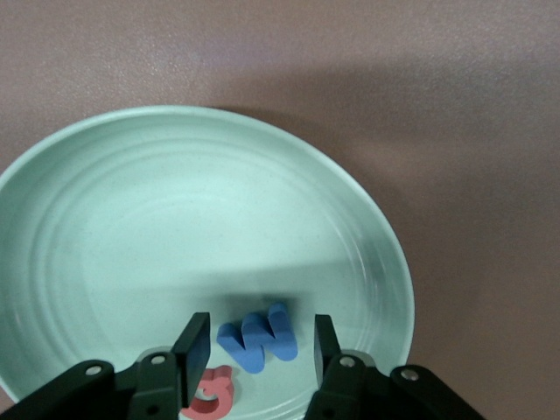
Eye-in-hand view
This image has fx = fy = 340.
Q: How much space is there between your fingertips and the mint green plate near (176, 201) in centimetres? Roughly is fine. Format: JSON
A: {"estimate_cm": 8}
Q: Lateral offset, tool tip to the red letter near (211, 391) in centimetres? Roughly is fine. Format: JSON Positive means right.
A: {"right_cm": -3}
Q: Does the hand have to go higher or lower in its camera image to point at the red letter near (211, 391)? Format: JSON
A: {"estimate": "down"}
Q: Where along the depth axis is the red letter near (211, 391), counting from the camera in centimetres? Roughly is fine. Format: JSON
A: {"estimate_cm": 19}
